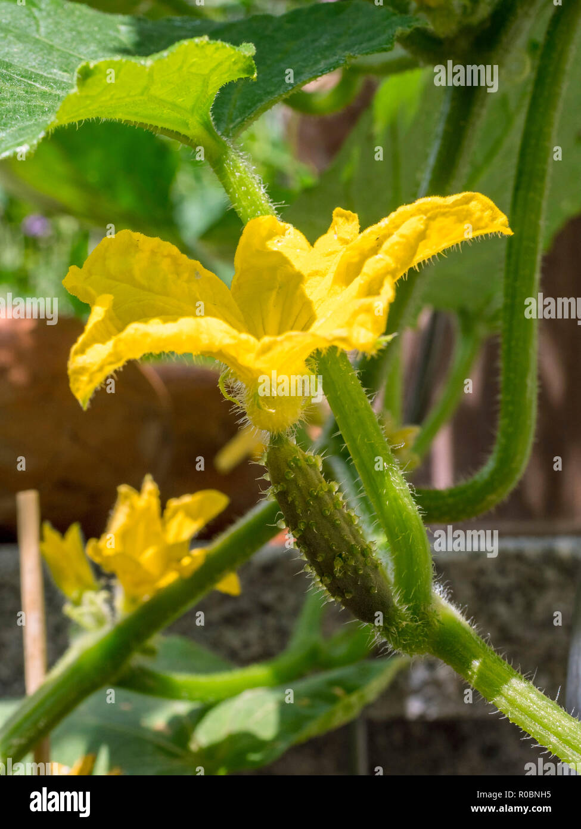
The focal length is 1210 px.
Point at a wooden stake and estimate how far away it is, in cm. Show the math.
Pixel: (33, 599)
Opposite edges: (28, 489), (40, 760)
Span in the image = sqrt((40 - 28)^2 + (760 - 489)^2) = 271 px
True span: about 4.8 cm
Distance = focal length * true span / span in the image = 1210 * 4.8 / 271 = 21.4 cm
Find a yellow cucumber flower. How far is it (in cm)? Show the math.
Pixel: (263, 299)
Opposite edges: (74, 345), (508, 232)
Span in the image = sqrt((508 - 74)^2 + (345 - 232)^2) = 448 px
True span: about 5.3 cm
Distance = focal length * true span / span in the image = 1210 * 5.3 / 448 = 14.3 cm
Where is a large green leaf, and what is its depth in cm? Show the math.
Pixel: (282, 718)
Opposite edges: (195, 752), (405, 661)
Span in the image = sqrt((405 - 195)^2 + (752 - 661)^2) = 229 px
True span: about 4.9 cm
Distance = focal length * true span / span in the image = 1210 * 4.9 / 229 = 25.9 cm
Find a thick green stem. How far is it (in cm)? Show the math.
Pixel: (381, 482)
Opposite edges: (331, 350), (428, 609)
Span in the image = sqrt((428 - 331)^2 + (609 - 350)^2) = 277 px
True span: about 3.5 cm
Distance = focal length * true span / span in the image = 1210 * 3.5 / 277 = 15.3 cm
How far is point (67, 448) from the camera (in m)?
0.326
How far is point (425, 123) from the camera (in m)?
0.288
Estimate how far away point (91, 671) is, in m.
0.215
